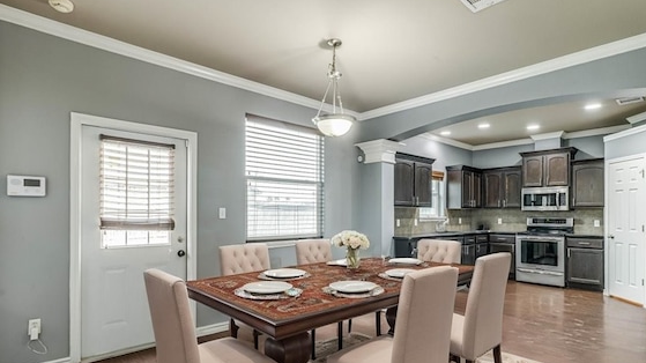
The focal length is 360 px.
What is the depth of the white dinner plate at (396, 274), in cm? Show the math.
Endpoints: (385, 271), (411, 271)
Real span ≈ 18.9 cm
Span in pixels = 411 - 385 = 26 px
Depth = focal length × real span / span in pixels = 360 × 18.9 / 26 = 261.7 cm
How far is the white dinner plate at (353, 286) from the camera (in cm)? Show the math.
Endpoints: (329, 286), (377, 286)
Real span ≈ 29.3 cm
Span in pixels = 377 - 329 = 48 px
Depth = focal length × real span / span in pixels = 360 × 29.3 / 48 = 219.8 cm
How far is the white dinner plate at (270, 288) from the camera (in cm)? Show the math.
Endpoints: (241, 287), (291, 287)
Real span ≈ 29.7 cm
Span in pixels = 291 - 241 = 50 px
Depth = focal length × real span / span in pixels = 360 × 29.7 / 50 = 213.8 cm
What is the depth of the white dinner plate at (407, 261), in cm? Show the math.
Endpoints: (387, 261), (422, 261)
Real span ≈ 30.3 cm
Span in pixels = 422 - 387 = 35 px
Depth = focal length × real span / span in pixels = 360 × 30.3 / 35 = 311.7 cm
